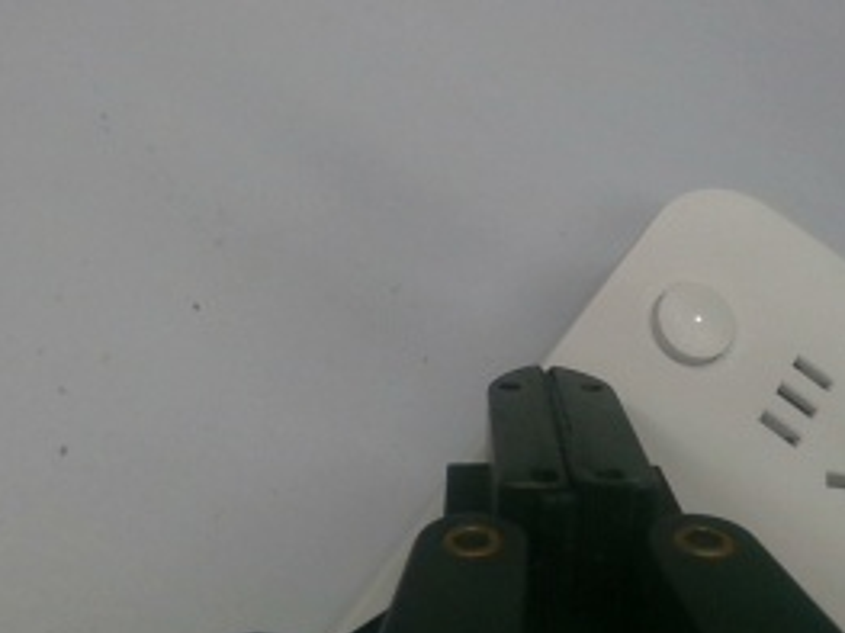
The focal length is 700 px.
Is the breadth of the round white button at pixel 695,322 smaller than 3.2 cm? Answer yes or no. Yes.
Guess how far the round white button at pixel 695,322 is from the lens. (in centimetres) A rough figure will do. Maybe 12 cm.
